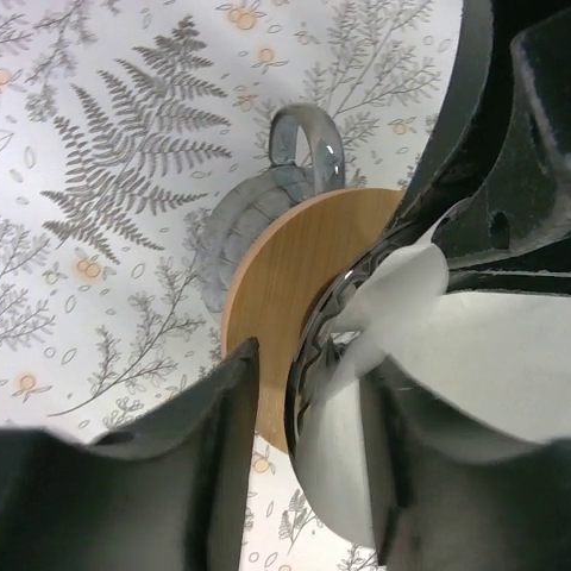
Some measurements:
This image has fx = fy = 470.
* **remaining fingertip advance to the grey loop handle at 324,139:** 9.7 centimetres
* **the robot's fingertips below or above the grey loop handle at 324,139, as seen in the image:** below
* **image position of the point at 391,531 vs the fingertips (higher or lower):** lower
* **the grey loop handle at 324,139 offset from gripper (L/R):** right by 0.7 centimetres
